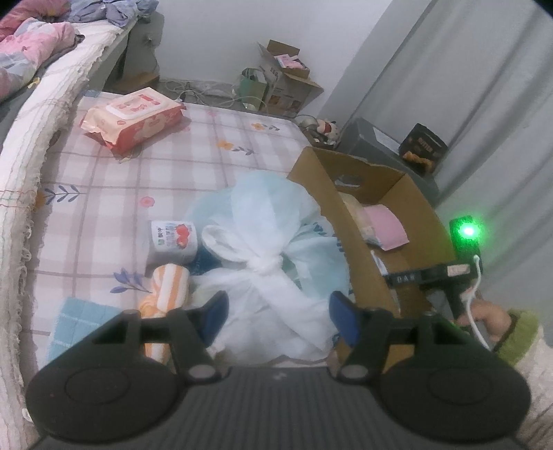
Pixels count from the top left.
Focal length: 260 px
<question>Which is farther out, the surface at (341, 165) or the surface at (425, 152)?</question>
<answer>The surface at (425, 152)</answer>
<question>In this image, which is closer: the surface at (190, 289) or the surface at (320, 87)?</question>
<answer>The surface at (190, 289)</answer>
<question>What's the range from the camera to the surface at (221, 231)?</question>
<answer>26.2 cm</answer>
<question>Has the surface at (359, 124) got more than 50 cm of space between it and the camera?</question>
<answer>Yes</answer>
